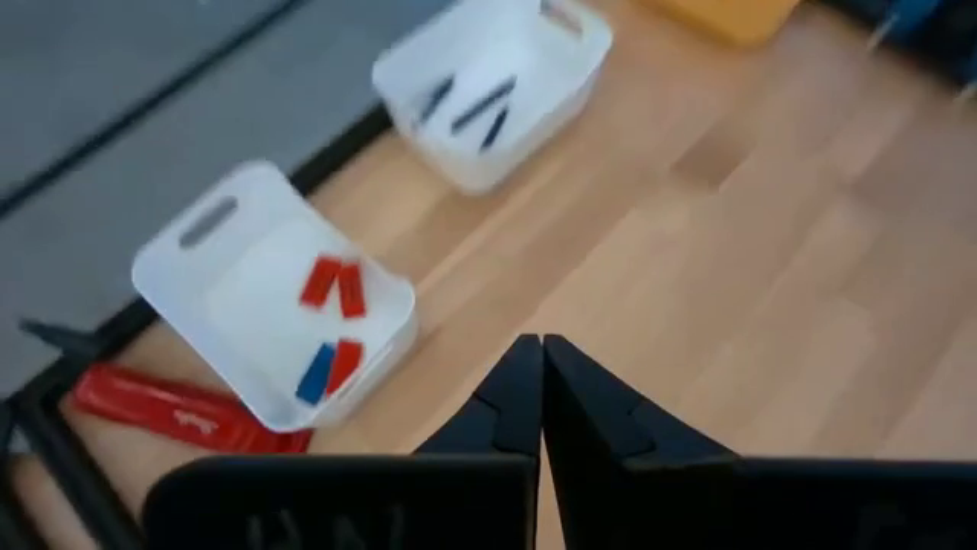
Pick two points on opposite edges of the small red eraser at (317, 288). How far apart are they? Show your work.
Actual size ≈ 4.8 cm
Edges: (309, 306), (331, 258)
Apparent size = √((331 − 309)² + (306 − 258)²) = 53 px
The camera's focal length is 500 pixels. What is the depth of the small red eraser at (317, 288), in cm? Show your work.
Distance = focal length × actual size / apparent size = 500 × 4.8 / 53 = 45.3 cm
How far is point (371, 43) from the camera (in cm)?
166.6
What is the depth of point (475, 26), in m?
0.50
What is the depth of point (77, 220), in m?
1.44
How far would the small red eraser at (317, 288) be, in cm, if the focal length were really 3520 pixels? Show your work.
Distance = focal length × actual size / apparent size = 3520 × 4.8 / 53 = 318.8 cm
